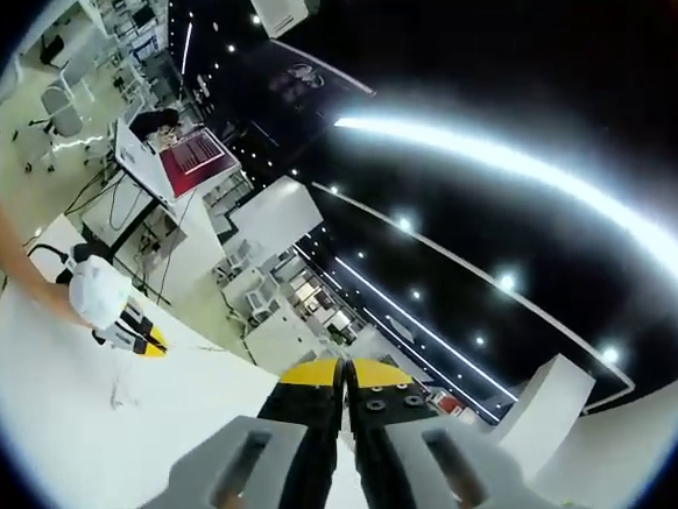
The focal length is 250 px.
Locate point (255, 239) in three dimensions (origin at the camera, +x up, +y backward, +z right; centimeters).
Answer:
(30.2, -472.0, -166.7)

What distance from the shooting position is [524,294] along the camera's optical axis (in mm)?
2246

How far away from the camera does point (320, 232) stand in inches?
237.94

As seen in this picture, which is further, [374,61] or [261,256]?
[261,256]

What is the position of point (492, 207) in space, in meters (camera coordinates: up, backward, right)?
(0.469, -2.099, 1.539)

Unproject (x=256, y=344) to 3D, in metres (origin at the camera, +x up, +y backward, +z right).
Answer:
(-1.100, -2.759, -1.011)

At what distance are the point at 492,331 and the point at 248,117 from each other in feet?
13.354

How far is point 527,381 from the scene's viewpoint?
291.9 cm

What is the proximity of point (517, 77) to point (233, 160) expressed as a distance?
6.232ft

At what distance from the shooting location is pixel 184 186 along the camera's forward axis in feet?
2.064

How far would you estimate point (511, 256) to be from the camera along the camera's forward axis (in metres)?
2.189

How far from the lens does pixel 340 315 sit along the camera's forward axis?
5.598m

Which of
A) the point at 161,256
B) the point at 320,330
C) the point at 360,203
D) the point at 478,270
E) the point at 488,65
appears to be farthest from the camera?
the point at 320,330

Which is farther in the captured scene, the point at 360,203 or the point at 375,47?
the point at 360,203

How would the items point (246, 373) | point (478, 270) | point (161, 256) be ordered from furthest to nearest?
point (478, 270), point (161, 256), point (246, 373)

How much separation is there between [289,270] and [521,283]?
15.130ft

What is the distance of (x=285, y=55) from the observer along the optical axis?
69.3 cm

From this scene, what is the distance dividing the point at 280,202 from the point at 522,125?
444.9 centimetres

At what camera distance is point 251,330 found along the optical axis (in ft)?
10.276

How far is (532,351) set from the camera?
2.563 meters

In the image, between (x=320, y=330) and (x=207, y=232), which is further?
(x=320, y=330)

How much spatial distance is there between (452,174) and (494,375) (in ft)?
12.697

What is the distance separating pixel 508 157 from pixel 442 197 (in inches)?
52.57
